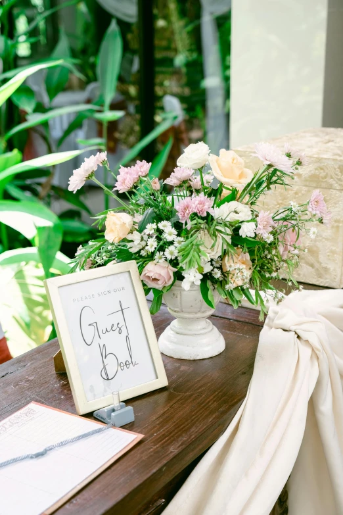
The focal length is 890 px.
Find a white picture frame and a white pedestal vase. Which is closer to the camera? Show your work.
White picture frame: pixel (77, 336), depth ≈ 137.6 cm
White pedestal vase: pixel (190, 325), depth ≈ 152.6 cm
Depths: 137.6 < 152.6
Closer: white picture frame
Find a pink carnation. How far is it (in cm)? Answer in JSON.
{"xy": [273, 157], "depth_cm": 139.4}
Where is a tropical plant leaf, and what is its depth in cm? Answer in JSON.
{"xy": [48, 116], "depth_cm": 275.2}
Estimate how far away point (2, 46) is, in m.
3.080
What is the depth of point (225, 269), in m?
1.435
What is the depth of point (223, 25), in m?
3.486
